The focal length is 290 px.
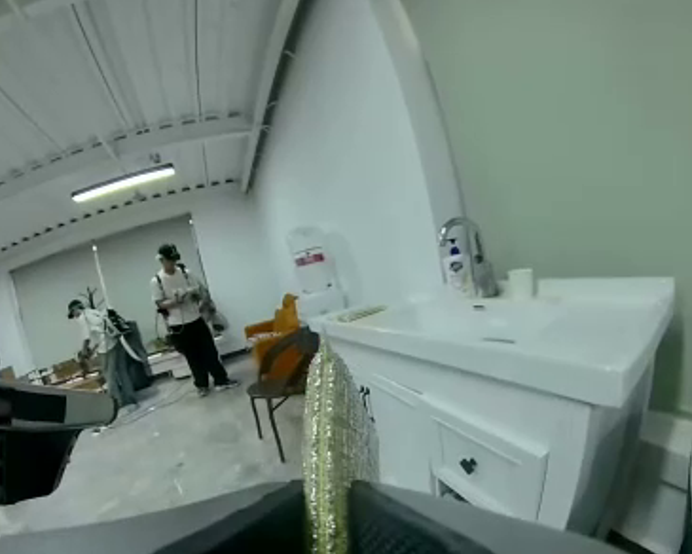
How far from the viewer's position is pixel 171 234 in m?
4.01

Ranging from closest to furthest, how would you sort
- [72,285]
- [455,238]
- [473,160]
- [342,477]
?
[342,477]
[455,238]
[473,160]
[72,285]

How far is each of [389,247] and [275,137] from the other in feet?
7.00

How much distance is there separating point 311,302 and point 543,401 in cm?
174.0

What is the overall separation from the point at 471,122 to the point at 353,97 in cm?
69.0

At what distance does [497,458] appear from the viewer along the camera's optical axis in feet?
1.25

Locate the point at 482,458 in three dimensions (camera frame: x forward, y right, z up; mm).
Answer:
(413, 248, -308)

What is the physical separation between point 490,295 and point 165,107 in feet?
10.26

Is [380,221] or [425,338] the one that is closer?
[425,338]

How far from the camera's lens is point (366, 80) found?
1338mm

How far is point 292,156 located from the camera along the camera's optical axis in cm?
251.2

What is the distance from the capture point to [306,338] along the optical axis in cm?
173.6

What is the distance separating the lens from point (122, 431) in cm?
198.7

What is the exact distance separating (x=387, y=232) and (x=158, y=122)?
273.0 centimetres

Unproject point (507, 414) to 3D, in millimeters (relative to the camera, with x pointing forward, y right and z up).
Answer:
(374, 253, -201)

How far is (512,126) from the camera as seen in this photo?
90.7 cm

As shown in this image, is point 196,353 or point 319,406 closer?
point 319,406

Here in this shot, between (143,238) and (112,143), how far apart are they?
5.875ft

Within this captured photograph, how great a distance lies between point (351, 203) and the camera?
1727 mm

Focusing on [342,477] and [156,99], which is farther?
[156,99]

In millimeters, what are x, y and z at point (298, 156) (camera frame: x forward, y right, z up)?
(2396, -388, 1025)

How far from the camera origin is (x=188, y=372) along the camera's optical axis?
355.4 cm

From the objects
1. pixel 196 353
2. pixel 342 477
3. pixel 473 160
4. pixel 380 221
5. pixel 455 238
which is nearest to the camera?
pixel 342 477
